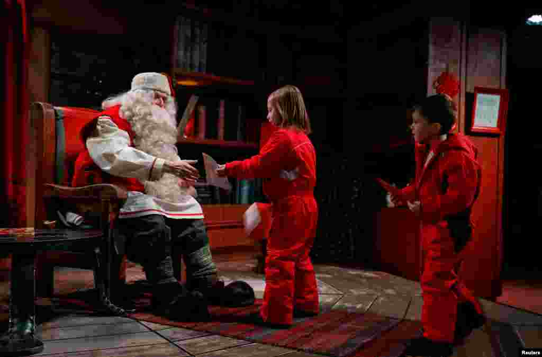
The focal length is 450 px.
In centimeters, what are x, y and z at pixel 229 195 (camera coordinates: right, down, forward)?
(-36, 15, 394)

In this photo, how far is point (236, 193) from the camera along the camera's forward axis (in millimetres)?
3953

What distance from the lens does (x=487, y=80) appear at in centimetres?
316

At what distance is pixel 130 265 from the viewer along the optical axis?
3480mm

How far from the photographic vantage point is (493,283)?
10.1ft

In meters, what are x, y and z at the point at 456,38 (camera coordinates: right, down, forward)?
(1.29, -0.97, 3.13)

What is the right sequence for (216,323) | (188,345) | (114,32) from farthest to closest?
(114,32) → (216,323) → (188,345)

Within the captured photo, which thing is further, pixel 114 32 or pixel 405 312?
pixel 114 32

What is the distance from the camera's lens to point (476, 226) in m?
3.08

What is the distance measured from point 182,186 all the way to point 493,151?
7.19 ft

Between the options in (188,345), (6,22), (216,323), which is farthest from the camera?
(6,22)

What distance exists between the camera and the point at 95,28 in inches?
141

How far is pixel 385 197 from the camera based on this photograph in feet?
12.1

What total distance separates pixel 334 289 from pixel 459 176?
52.6 inches

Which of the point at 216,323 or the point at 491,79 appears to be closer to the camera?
the point at 216,323

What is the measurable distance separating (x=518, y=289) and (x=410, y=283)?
91 centimetres

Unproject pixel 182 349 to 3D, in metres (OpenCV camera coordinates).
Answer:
(-0.31, 0.60, 1.60)

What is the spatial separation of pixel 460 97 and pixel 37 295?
284cm

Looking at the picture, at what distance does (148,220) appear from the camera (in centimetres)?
211

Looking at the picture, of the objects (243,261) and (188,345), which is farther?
(243,261)

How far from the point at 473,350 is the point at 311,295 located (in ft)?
2.34

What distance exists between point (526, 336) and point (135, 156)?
1.90 meters

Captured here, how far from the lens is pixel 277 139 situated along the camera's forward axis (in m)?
2.03
